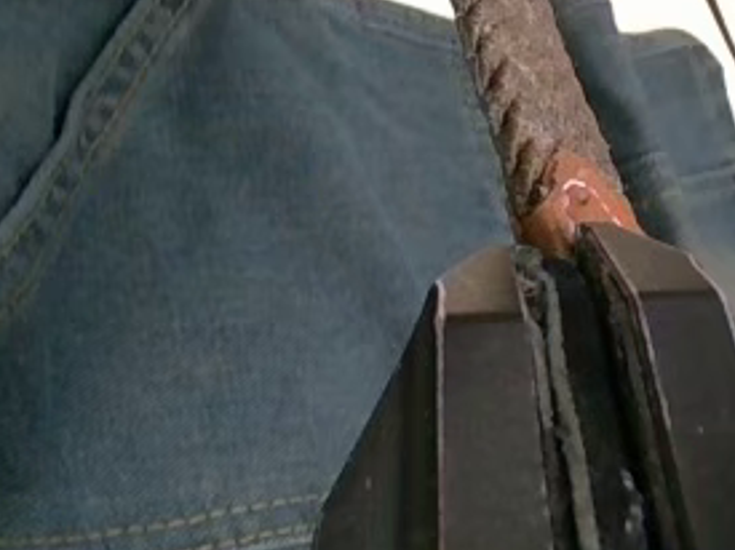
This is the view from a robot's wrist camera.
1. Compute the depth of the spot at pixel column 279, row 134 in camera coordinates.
26.9 centimeters
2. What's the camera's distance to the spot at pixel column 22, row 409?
19.7 centimeters
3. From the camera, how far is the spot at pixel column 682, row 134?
43.5 centimeters
